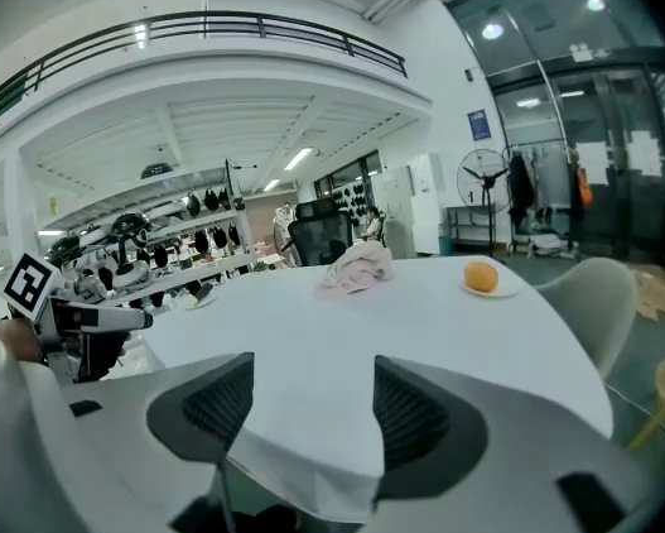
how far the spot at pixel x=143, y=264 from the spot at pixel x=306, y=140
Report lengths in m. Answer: The actual distance between the spot at pixel x=143, y=264 and the spot at pixel x=306, y=140 is close to 3.73 meters.
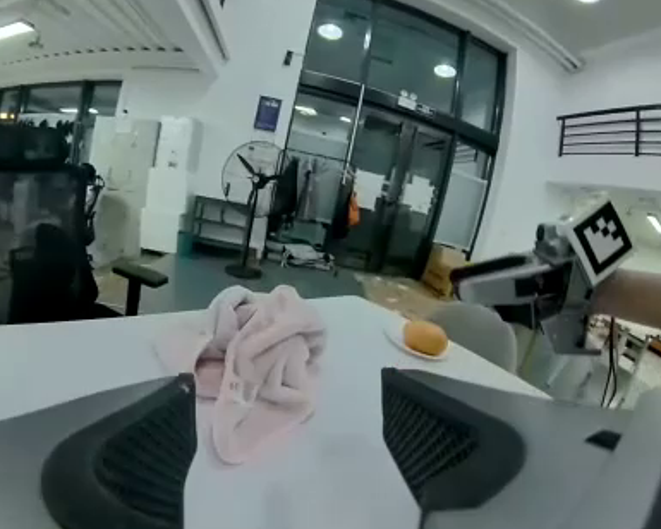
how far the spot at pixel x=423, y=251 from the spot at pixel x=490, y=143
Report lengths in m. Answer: The actual distance between the spot at pixel x=423, y=251 and the spot at pixel x=490, y=143 is close to 2.26 meters.
